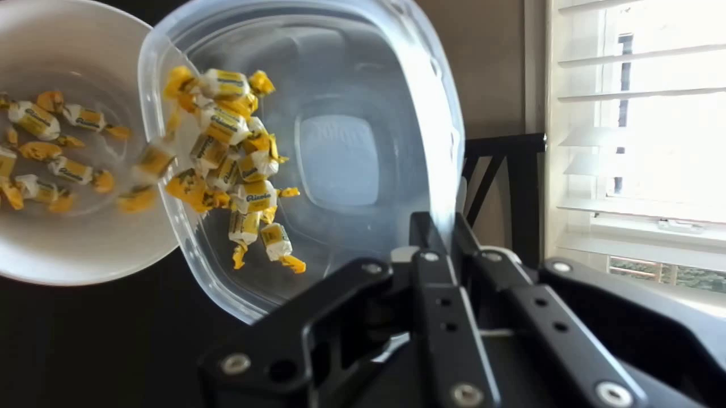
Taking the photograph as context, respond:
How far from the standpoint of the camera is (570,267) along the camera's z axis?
0.120 metres

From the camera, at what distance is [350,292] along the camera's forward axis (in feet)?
0.358

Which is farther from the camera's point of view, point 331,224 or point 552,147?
point 552,147

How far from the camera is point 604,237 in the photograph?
0.628 meters

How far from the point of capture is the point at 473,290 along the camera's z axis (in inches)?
5.19

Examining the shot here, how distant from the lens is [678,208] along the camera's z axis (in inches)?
22.17

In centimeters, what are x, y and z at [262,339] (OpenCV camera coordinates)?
(-2.3, 3.0, 9.2)

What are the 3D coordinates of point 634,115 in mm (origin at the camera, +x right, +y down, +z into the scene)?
(367, -122, 568)

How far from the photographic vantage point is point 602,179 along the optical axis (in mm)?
615

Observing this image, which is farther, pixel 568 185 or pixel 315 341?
pixel 568 185

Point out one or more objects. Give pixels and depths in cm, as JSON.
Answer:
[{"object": "lunchbox", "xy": [337, 159], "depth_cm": 23.2}, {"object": "white bowl", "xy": [85, 257], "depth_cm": 28.8}]

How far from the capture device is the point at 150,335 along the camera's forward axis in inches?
14.61

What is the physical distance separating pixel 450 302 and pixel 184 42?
18.3cm

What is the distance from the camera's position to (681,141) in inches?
21.43

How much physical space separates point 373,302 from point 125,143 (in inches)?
11.72

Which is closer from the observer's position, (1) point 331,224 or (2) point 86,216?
(1) point 331,224

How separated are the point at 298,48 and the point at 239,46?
0.100 feet

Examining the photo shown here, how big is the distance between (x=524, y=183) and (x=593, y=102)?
14.9 centimetres
